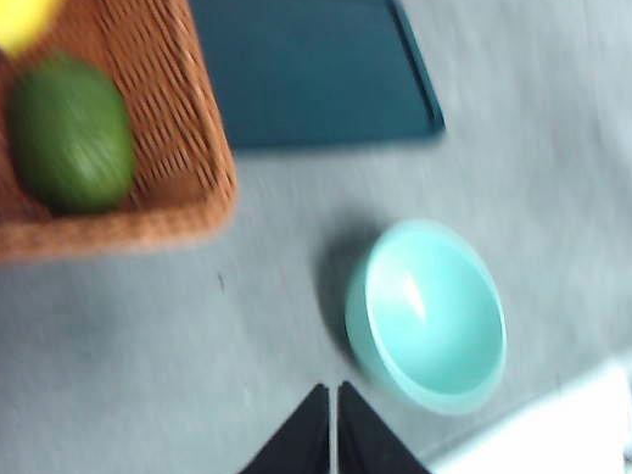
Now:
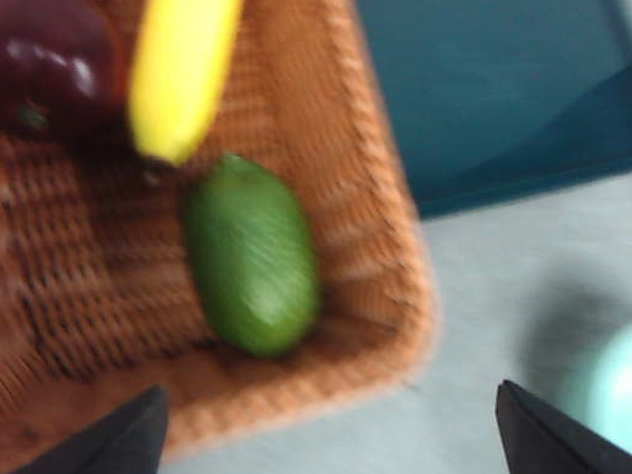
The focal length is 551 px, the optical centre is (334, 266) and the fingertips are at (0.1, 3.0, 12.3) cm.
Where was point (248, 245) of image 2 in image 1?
[72, 113]
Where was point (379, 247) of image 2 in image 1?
[193, 136]
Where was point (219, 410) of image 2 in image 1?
[33, 232]
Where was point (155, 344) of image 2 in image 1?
out of view
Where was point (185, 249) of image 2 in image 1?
[8, 138]
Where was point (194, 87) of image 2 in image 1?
out of view
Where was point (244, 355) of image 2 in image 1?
[59, 211]
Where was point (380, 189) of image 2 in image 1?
[195, 88]
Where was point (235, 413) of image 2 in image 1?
[47, 237]
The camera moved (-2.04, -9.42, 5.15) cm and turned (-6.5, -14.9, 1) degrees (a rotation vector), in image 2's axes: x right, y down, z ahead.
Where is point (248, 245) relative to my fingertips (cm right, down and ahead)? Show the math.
Match in image 1: (72, 113)
Lens distortion: small
Without the rotation = (72, 113) rotated by (6.5, 14.9, -1) degrees = (223, 62)
Parallax in y = 62 − 245 = -183 px
Pixels from centre = 62 − 266 = -204 px
Depth = (focal length × move down − pixels from centre × move ahead) ÷ parallax = (551 × (-9.42) − (-204) × 5.15) ÷ (-183) = (-5190.42 − (-1050.6)) ÷ (-183) = -4139.82 ÷ (-183) = 22.6 cm
Right of the camera = (x − centre x) × depth ÷ focal length = (248 − 334) × 22.6 ÷ 551 = -3.5 cm
Down from the camera = (y − centre y) × depth ÷ focal length = (245 − 266) × 22.6 ÷ 551 = -0.9 cm
Offset = (right, down, depth) − fingertips = (-3.5, -0.9, 22.6) − (0.1, 3.0, 12.3) = (-3.6, -3.9, 10.3) cm
Between the fingers? no
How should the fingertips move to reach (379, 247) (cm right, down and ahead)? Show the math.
Match in image 1: (193, 136)
Lens distortion: small
Without the rotation = (193, 136) rotated by (6.5, 14.9, -1) degrees = (334, 74)
Parallax in y = 74 − 247 = -173 px
Pixels from centre = 74 − 266 = -192 px
Depth = (focal length × move down − pixels from centre × move ahead) ÷ parallax = (551 × (-9.42) − (-192) × 5.15) ÷ (-173) = (-5190.42 − (-988.8)) ÷ (-173) = -4201.62 ÷ (-173) = 24.3 cm
Right of the camera = (x − centre x) × depth ÷ focal length = (379 − 334) × 24.3 ÷ 551 = 2.0 cm
Down from the camera = (y − centre y) × depth ÷ focal length = (247 − 266) × 24.3 ÷ 551 = -0.8 cm
Offset = (right, down, depth) − fingertips = (2.0, -0.8, 24.3) − (0.1, 3.0, 12.3) = (1.9, -3.8, 12.0) cm
Between the fingers? no
